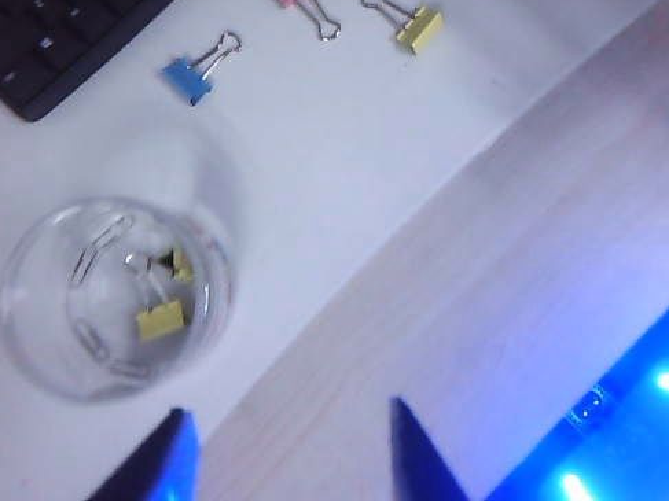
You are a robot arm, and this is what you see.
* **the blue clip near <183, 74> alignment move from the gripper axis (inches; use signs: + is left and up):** +3.7, -1.9
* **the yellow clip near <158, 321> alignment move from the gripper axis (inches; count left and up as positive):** +3.9, -6.4
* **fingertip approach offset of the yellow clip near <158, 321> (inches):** 7.8
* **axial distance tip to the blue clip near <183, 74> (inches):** 11.3
